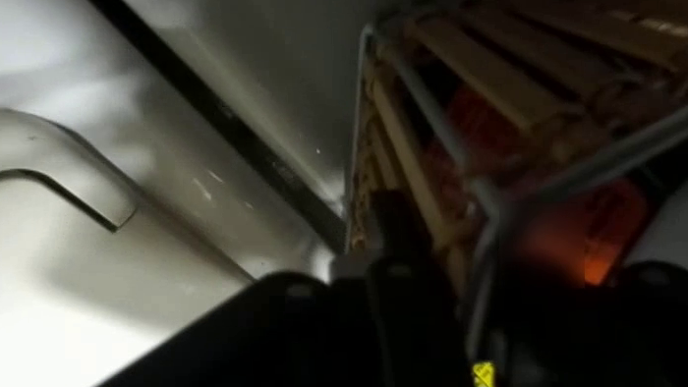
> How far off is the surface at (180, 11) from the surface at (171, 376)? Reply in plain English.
That's roughly 12.8 cm.
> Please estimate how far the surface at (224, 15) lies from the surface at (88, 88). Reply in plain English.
That's roughly 4.5 cm.
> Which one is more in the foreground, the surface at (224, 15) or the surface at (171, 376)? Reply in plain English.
The surface at (171, 376) is closer.
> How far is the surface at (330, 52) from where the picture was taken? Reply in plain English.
The depth is 23.8 cm.
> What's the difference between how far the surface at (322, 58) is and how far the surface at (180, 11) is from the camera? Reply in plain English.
Just about 3.9 cm.
